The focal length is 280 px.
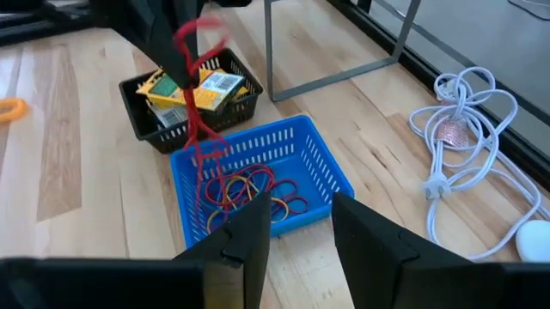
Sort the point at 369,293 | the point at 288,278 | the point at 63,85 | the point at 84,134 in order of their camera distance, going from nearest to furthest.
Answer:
the point at 369,293
the point at 288,278
the point at 84,134
the point at 63,85

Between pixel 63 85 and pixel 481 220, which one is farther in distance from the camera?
pixel 63 85

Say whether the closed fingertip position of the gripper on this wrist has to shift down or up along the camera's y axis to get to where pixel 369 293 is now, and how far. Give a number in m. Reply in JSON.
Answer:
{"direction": "down", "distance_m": 0.017}

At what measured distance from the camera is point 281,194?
314 mm

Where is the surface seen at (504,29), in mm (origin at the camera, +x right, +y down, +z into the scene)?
(1678, -932, 2032)

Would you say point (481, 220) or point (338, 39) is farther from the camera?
point (338, 39)

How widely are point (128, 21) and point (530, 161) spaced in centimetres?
42.7

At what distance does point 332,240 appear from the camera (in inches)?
11.24

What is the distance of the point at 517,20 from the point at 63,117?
2909 millimetres

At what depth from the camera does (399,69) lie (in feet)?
1.470

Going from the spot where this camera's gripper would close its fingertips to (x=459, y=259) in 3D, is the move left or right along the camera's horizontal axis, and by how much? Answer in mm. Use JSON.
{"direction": "right", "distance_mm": 28}

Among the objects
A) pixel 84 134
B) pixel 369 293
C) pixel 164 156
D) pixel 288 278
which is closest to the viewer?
pixel 369 293

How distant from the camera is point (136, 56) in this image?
18.92 inches

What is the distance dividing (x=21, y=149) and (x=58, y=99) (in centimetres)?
9.7

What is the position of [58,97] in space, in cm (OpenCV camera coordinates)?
(-33.3, -9.0, 42.2)

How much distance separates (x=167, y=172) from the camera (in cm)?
33.8

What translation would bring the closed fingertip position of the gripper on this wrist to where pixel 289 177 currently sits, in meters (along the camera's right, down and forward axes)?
(0.005, 0.006, 0.217)

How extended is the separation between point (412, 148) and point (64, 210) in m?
0.419

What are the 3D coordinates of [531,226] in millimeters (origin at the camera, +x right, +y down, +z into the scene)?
(254, 69, 274)

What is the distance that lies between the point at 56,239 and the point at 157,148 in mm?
139

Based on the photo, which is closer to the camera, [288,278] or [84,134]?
[288,278]

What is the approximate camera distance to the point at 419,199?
0.311m

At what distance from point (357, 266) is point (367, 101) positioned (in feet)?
1.186

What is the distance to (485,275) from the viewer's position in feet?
0.123

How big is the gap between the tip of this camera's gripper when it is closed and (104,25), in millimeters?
174

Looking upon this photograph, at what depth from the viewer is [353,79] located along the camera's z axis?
0.435 metres

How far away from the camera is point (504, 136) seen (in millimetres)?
340
